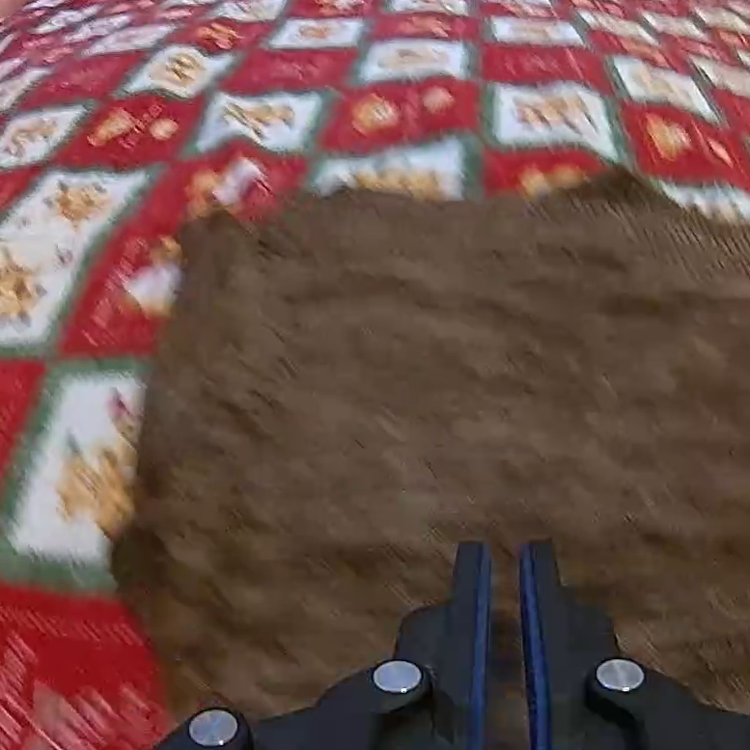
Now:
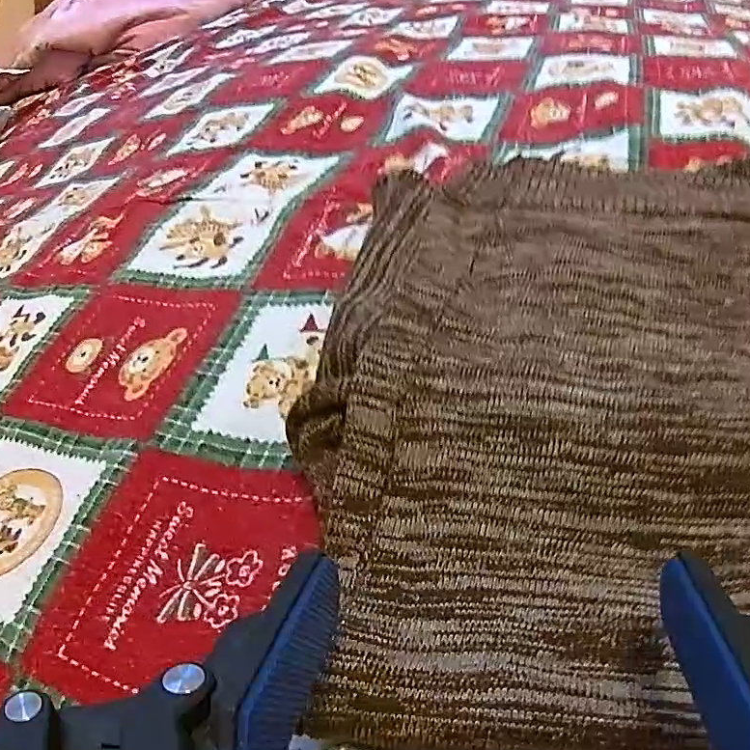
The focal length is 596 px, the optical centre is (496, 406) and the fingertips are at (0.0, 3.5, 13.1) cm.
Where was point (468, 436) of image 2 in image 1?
[296, 566]
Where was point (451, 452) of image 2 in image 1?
[280, 584]
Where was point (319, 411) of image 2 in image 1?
[136, 537]
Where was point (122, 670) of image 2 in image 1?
out of view
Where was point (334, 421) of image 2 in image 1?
[152, 549]
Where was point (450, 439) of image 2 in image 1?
[277, 569]
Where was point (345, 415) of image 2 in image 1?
[162, 542]
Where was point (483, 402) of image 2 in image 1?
[307, 527]
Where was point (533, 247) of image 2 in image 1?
[357, 309]
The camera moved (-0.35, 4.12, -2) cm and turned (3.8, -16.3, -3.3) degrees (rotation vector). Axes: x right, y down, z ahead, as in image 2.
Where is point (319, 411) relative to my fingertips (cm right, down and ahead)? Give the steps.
Same point in image 1: (136, 537)
Lens distortion: too large to triangulate
Depth by eye ≈ 17.7 cm
Right of the camera ≈ -5.4 cm
Down from the camera ≈ 0.2 cm
Offset = (right, down, depth) − fingertips = (-5.4, 0.2, 17.7) − (0.0, 3.5, 13.1) = (-5.4, -3.3, 4.6) cm
Is that point where the fingertips would close? no
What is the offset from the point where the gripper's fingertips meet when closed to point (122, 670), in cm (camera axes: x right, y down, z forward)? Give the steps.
Same point in image 1: out of view, so can't triangulate
Depth by eye ≈ 13.6 cm
Right of the camera ≈ -10.9 cm
Down from the camera ≈ 7.7 cm
Offset = (right, down, depth) − fingertips = (-10.9, 7.7, 13.6) − (0.0, 3.5, 13.1) = (-10.9, 4.2, 0.5) cm
Is that point where the fingertips would close? no
